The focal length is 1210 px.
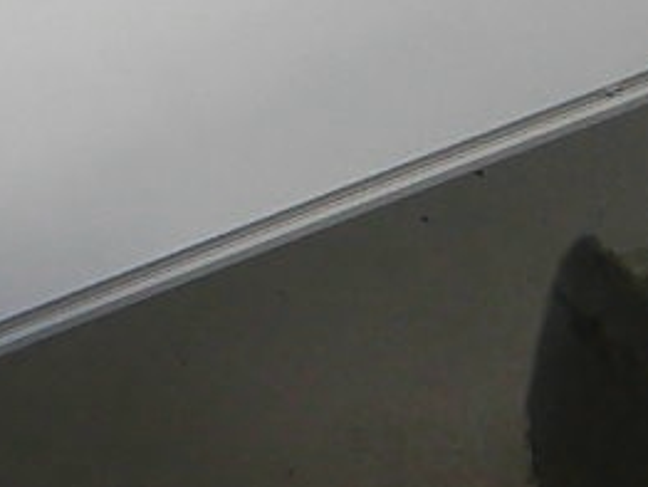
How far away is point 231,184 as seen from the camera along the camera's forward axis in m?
0.43

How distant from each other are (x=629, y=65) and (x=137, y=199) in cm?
19.3

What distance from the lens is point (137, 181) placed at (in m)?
0.41

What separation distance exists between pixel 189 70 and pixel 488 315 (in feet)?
2.68

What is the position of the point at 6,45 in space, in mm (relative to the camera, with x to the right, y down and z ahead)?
(-93, -58, 347)

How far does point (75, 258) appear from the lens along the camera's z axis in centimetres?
43.0

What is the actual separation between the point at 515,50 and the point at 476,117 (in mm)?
32

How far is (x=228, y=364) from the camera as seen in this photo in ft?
3.74

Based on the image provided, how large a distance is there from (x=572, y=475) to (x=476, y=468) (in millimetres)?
1056

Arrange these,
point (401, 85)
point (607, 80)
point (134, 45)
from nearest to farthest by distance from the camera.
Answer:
point (134, 45) < point (401, 85) < point (607, 80)

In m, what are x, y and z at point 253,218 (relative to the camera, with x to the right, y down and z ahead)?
(-0.026, -0.009, 0.453)

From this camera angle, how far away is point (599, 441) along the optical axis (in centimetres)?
10.5

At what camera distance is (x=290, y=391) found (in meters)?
1.14

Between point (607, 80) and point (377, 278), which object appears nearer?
point (607, 80)

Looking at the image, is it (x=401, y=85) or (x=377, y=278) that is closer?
(x=401, y=85)

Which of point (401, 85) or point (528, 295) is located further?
point (528, 295)

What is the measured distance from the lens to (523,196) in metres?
1.19

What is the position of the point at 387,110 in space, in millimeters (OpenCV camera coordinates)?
(23, -48, 436)

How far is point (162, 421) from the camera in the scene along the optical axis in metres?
1.13

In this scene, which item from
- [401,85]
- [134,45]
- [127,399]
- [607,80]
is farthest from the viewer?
[127,399]

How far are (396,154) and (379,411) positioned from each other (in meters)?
0.71

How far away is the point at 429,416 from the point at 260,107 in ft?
2.54

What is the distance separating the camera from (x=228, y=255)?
0.46m
